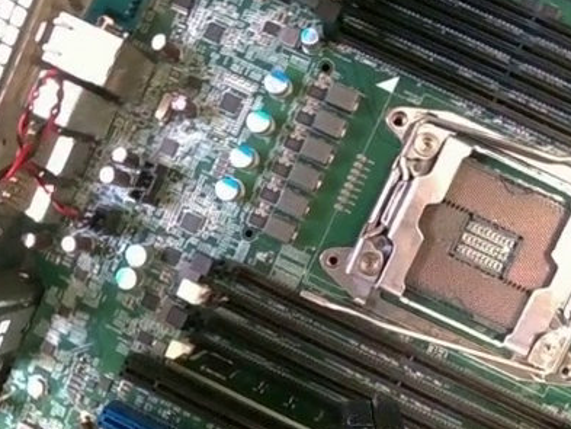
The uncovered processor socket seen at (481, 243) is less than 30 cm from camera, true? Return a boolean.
True
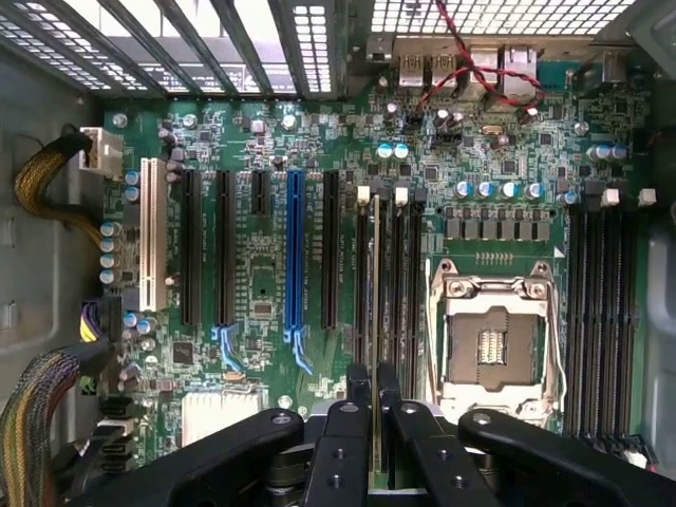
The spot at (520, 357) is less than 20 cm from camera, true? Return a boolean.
False
